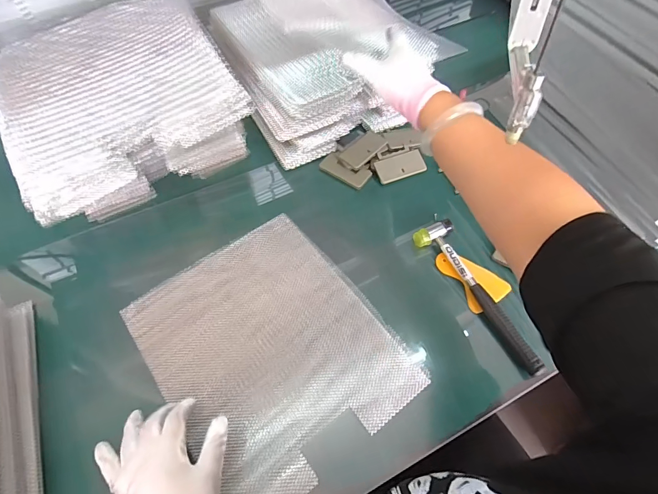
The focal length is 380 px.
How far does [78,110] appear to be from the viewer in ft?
1.57

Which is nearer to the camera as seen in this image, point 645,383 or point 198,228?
point 645,383

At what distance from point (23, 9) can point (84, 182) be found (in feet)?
1.43

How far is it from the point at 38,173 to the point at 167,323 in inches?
9.40

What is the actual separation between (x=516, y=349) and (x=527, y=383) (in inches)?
1.73

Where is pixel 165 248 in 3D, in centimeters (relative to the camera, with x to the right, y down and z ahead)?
(-30.4, 0.2, 70.8)

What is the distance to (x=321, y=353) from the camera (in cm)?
49.9

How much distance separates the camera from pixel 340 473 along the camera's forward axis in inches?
26.34

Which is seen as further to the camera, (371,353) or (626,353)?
(371,353)

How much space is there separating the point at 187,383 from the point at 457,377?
1.456 ft

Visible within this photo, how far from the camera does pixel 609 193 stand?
1.860 feet

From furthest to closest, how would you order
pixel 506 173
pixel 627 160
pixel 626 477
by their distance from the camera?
pixel 627 160
pixel 506 173
pixel 626 477

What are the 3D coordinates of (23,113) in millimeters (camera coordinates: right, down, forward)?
(-380, -166, 472)

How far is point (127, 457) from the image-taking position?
15.37 inches

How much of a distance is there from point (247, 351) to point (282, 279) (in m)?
0.11

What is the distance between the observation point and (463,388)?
65.1cm

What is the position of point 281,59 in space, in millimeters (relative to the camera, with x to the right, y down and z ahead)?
(-80, -312, 635)

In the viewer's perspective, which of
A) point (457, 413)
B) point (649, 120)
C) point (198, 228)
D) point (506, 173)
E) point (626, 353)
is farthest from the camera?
point (198, 228)

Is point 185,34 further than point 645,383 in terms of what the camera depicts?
Yes

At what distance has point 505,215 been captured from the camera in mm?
367

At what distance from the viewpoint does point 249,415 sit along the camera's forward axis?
458 millimetres

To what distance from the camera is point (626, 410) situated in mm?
223

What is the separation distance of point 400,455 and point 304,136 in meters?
0.57
